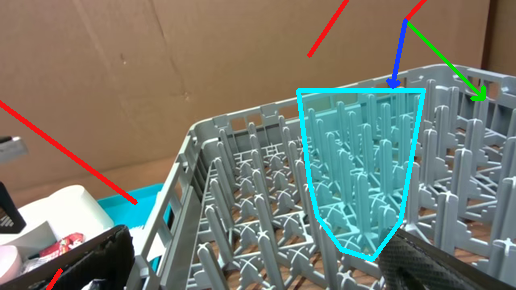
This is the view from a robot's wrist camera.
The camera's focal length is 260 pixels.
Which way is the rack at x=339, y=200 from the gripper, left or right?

right

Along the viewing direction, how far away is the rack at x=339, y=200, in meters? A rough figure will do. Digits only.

0.36

